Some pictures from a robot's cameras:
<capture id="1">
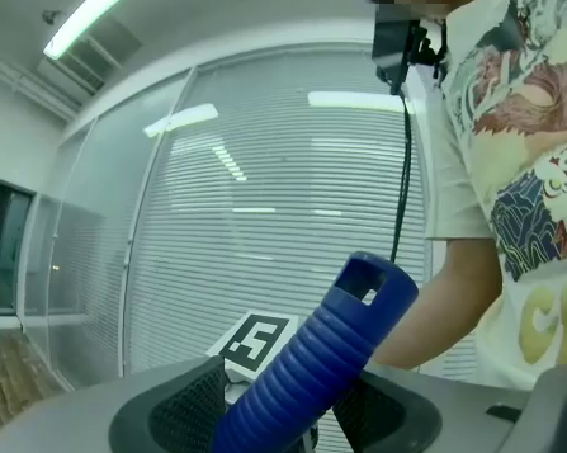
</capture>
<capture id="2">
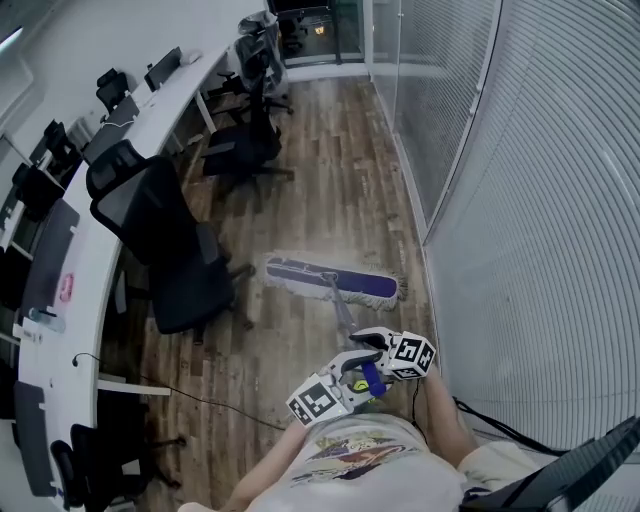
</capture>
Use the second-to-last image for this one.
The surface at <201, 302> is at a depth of 694 millimeters.
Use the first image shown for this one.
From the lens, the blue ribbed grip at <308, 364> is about 58 millimeters away.
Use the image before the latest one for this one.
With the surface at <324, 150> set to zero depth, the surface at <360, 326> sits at -733 millimeters.
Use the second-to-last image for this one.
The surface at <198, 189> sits 859 millimeters from the camera.
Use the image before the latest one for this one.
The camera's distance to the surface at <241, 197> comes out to 798 millimeters.
